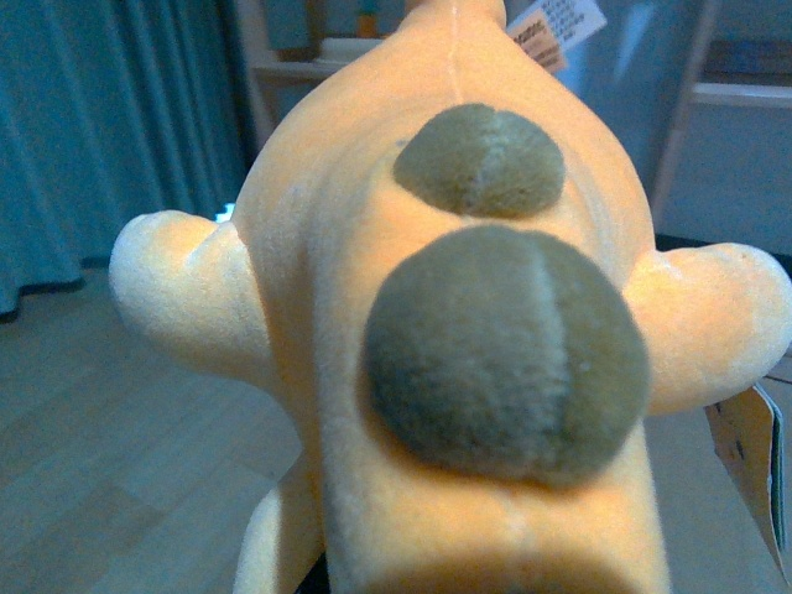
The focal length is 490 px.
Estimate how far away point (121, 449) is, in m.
0.79
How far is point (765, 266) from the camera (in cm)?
11.4
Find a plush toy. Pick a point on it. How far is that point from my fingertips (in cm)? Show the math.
Where the fingertips would meet: pixel (434, 412), depth ≈ 10.0 cm
Plush toy: pixel (472, 322), depth ≈ 4.8 cm
Ahead = object depth - fingertip depth = 4.8 - 10.0 = -5.2 cm
Right of the fingertips ≈ 0.0 cm
Down from the fingertips ≈ -2.1 cm
Straight-line distance = sqrt(ahead^2 + right^2 + down^2) = sqrt((-5.2)^2 + 0.0^2 + (-2.1)^2) = 5.6 cm
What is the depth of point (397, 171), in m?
0.07
